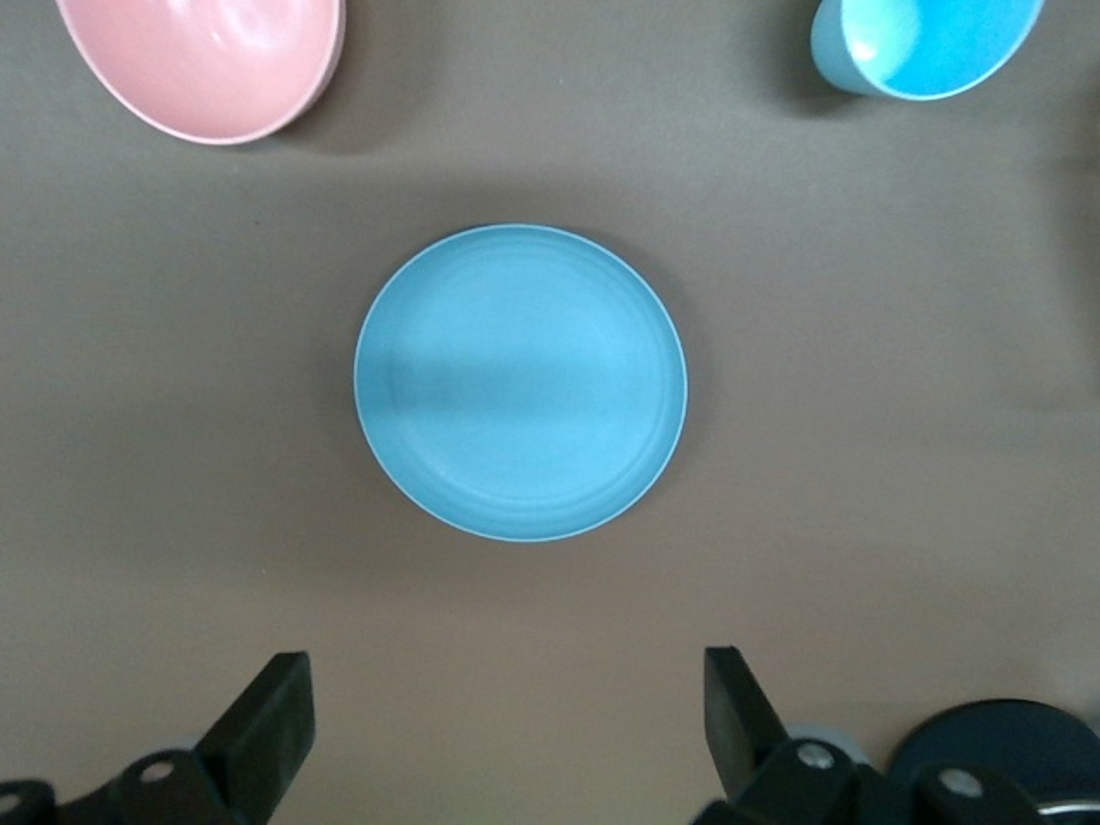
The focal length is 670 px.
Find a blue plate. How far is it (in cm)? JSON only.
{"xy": [521, 384], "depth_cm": 42.1}
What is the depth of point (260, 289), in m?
0.411
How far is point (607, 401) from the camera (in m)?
0.420
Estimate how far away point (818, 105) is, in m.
0.354
